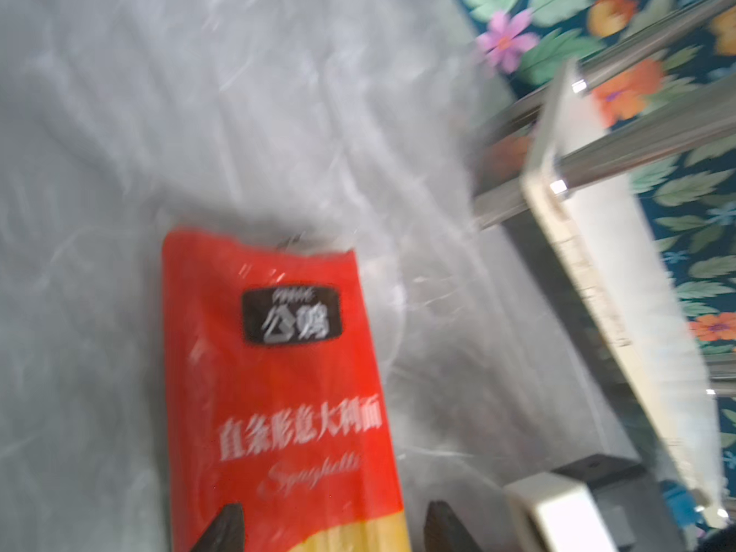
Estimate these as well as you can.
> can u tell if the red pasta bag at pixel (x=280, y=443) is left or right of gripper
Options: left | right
left
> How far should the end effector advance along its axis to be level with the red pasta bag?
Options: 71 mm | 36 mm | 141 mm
36 mm
